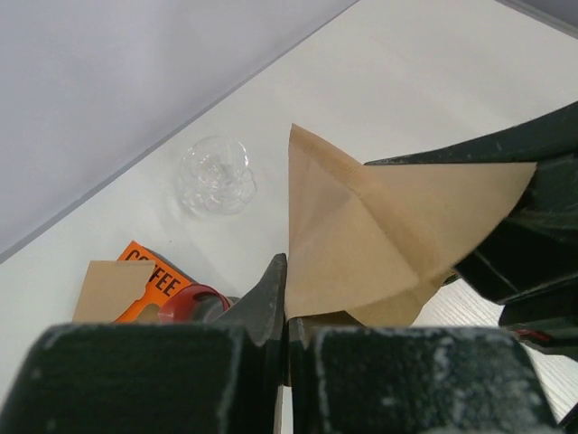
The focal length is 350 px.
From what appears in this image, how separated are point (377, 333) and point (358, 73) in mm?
693

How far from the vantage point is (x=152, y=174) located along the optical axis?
2.094 feet

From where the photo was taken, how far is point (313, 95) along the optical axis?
2.138ft

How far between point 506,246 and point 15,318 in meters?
0.696

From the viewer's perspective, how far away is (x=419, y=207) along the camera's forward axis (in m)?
0.118

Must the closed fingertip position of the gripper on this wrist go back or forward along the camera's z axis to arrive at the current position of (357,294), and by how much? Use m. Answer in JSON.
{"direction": "back", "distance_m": 0.036}

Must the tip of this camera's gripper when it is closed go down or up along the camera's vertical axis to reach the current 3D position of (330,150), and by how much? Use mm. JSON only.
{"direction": "up", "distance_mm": 46}

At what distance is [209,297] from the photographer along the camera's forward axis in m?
0.427

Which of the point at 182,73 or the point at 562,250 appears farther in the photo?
the point at 182,73

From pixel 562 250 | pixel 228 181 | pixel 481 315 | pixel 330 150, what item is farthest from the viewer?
pixel 228 181

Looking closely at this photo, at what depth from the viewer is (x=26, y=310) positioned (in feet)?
1.850

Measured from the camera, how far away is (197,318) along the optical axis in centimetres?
44.4

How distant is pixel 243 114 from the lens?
66.0 cm

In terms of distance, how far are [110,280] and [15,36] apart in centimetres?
33.0

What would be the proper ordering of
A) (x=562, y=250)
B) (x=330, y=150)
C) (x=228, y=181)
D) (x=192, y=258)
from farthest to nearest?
(x=228, y=181)
(x=192, y=258)
(x=330, y=150)
(x=562, y=250)

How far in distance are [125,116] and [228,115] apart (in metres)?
0.179

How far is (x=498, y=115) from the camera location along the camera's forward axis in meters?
0.573

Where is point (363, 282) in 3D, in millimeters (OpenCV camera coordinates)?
(23, 20, 115)

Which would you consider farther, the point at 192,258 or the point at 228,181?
the point at 228,181

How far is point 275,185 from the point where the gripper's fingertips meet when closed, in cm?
44.4

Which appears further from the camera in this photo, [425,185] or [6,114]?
[6,114]

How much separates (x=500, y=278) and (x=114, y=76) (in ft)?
1.939

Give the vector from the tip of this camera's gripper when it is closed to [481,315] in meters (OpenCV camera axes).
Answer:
(0.249, 0.107, 0.307)

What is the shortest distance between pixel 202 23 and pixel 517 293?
0.606 metres

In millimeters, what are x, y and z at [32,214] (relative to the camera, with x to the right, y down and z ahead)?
(-459, -9, 617)

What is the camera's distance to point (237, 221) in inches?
22.45

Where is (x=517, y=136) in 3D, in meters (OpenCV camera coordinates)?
(0.074, -0.027, 0.114)
